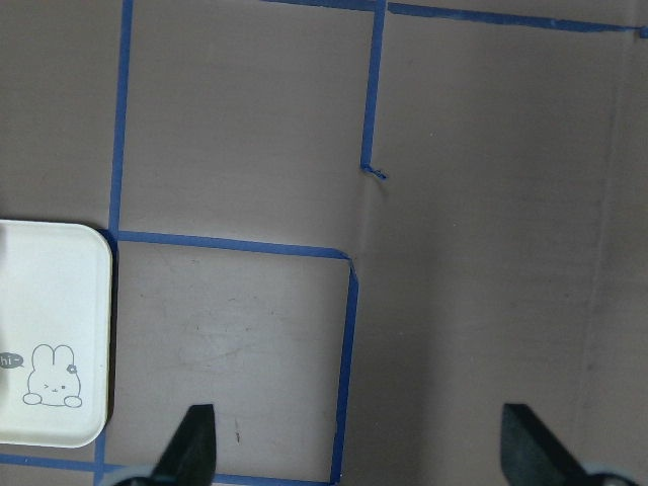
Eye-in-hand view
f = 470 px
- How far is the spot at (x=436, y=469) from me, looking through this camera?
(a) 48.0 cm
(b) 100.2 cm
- (a)
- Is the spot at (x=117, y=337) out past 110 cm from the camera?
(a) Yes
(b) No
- (b)
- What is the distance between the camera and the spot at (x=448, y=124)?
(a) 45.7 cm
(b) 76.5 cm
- (a)
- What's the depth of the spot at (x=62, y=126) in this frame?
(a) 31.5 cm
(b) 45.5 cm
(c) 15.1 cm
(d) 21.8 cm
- (b)
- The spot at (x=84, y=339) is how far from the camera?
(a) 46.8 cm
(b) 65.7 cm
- (a)
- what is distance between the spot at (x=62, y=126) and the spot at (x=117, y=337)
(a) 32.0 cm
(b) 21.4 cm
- (b)
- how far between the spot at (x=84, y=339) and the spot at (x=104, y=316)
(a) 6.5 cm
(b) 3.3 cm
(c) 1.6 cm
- (b)
